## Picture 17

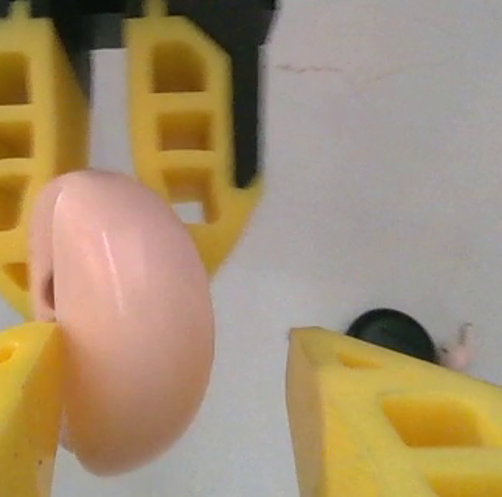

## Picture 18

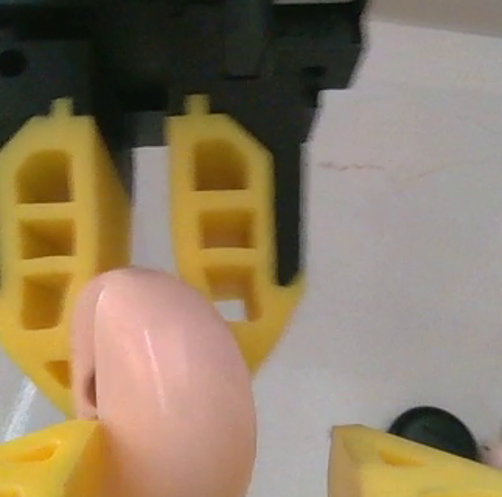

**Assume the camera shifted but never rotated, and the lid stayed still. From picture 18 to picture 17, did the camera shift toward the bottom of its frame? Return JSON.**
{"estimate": "yes"}

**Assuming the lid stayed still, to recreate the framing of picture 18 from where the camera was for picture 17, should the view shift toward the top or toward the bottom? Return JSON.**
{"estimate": "toward the top"}

